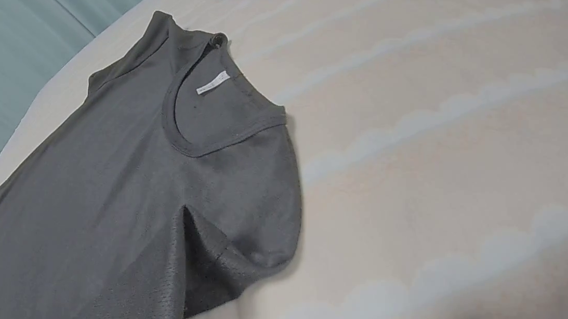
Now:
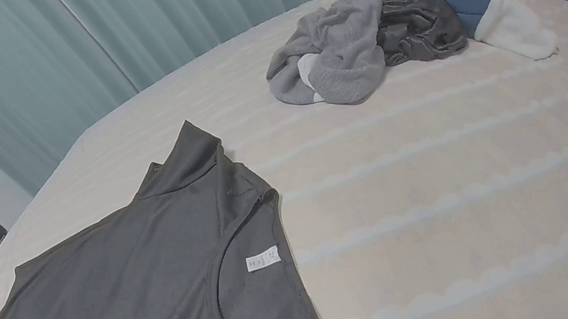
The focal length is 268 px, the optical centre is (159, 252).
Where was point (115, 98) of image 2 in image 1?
[72, 47]
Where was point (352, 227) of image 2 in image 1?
[312, 69]
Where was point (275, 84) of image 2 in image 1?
out of view
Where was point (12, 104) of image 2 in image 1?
out of view
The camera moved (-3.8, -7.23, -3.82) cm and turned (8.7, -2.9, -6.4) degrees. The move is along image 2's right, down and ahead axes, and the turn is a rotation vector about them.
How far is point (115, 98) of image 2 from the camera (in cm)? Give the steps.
Same point in image 1: (72, 47)
Lens distortion: too large to triangulate
Depth by eye ~ 163.4 cm
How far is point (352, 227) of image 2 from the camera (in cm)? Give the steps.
Same point in image 1: (312, 69)
Lens distortion: too large to triangulate
Depth by eye ~ 20.5 cm
